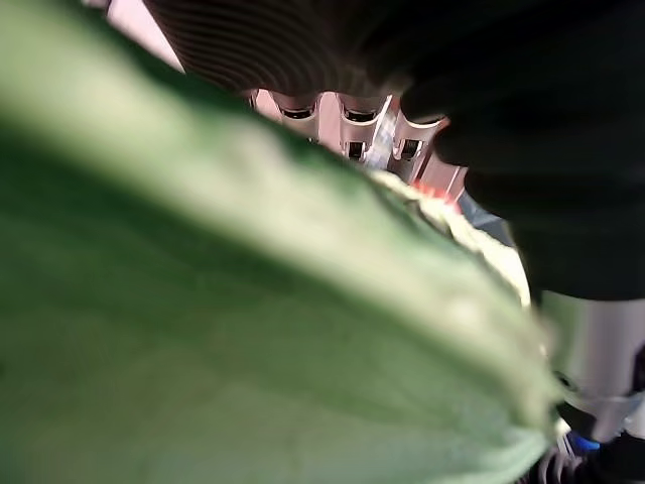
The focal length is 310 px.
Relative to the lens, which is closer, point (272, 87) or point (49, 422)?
point (49, 422)

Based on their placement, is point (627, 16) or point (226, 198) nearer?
point (627, 16)

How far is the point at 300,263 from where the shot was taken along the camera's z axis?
6.9cm

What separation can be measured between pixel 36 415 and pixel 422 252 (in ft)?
0.274

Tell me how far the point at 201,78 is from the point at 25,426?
0.070 metres

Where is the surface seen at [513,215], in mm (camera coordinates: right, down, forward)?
(32, -8, 55)

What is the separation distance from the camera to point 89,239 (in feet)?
0.192

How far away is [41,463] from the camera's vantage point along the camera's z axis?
0.049 m

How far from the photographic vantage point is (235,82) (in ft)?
0.237

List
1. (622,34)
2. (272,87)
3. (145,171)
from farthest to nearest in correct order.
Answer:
(272,87) → (145,171) → (622,34)

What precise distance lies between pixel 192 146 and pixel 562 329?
0.093m

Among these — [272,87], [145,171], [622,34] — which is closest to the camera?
[622,34]

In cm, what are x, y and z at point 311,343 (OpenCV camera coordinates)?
(-0.4, 1.8, 7.1)

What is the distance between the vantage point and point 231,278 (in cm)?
6.5

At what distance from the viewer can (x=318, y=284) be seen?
0.071 m

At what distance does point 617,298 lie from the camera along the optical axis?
77mm

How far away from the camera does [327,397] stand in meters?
0.071

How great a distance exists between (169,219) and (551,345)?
0.101m

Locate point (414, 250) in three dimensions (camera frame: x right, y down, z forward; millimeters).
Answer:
(22, -3, 83)

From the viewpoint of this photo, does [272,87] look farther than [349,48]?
Yes

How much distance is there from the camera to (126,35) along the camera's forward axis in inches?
2.38

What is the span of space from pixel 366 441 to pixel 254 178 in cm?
6.4

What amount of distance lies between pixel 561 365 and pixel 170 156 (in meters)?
0.130
